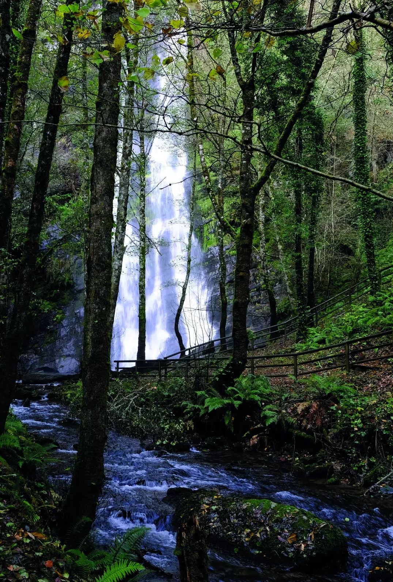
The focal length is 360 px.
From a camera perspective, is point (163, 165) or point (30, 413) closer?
point (30, 413)

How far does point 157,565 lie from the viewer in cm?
434

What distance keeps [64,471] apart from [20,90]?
6909 millimetres

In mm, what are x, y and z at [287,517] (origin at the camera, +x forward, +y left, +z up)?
(4695, -1175, -2915)

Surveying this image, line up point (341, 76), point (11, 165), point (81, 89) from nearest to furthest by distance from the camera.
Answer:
point (11, 165) < point (81, 89) < point (341, 76)

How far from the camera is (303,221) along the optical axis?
16328 mm

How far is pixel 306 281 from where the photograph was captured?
69.9 ft

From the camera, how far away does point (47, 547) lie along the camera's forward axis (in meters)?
3.01

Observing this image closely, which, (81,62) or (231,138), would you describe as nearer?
(231,138)

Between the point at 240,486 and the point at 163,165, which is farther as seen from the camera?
the point at 163,165

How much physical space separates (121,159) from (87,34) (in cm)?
964

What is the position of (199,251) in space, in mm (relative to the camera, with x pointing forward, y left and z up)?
(28250, -199, 3037)

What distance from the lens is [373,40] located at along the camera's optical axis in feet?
63.2

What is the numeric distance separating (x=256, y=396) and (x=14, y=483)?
19.0ft

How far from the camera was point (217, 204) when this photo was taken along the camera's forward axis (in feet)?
51.2

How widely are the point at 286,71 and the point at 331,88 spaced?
9889 millimetres

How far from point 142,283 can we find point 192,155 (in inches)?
406

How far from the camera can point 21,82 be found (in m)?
6.47

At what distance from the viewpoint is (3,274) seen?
8.50 m

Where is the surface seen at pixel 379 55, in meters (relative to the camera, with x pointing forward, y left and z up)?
(23.64, -11.88, 15.27)

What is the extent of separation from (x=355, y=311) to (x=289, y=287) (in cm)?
567

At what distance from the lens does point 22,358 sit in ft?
75.5

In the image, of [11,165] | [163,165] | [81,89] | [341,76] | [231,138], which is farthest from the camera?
[163,165]
